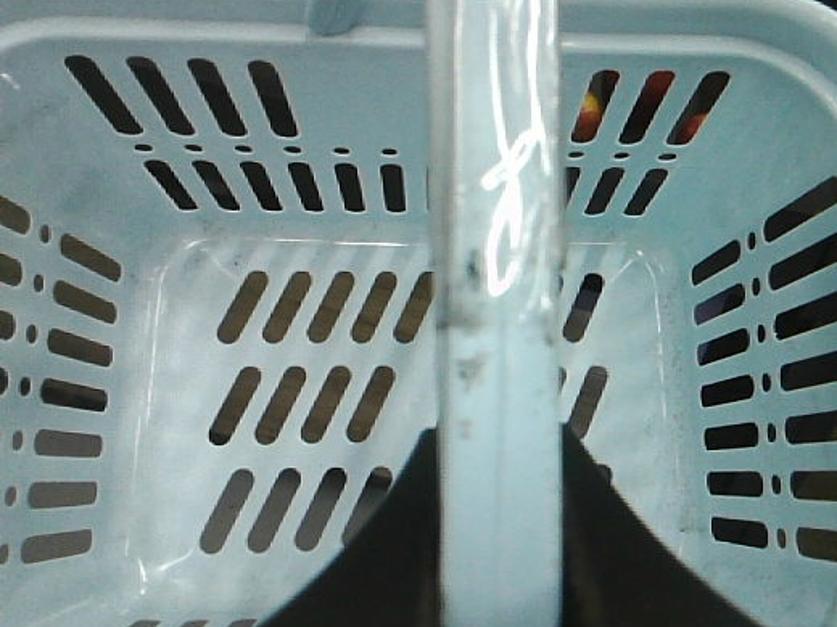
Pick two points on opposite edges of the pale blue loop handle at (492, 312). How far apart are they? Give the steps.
True size: about 1.3 cm
Opposite edges: (437, 314), (557, 311)
Size in the image = sqrt((557 - 437)^2 + (314 - 311)^2) = 120 px
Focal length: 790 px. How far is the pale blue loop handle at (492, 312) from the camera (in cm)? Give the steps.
Distance = focal length * true size / size in the image = 790 * 1.3 / 120 = 8.6 cm
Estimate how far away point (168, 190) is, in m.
0.31
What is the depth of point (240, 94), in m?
0.24
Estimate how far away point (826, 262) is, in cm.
24.9
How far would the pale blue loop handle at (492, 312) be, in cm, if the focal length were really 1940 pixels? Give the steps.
Distance = focal length * true size / size in the image = 1940 * 1.3 / 120 = 21.0 cm
